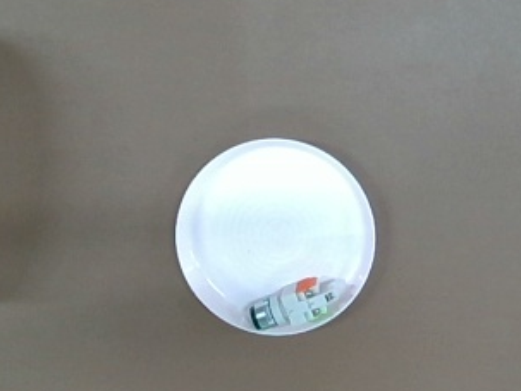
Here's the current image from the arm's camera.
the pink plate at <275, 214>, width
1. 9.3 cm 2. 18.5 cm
2.
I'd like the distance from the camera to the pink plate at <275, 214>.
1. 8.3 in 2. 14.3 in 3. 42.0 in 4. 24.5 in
4.
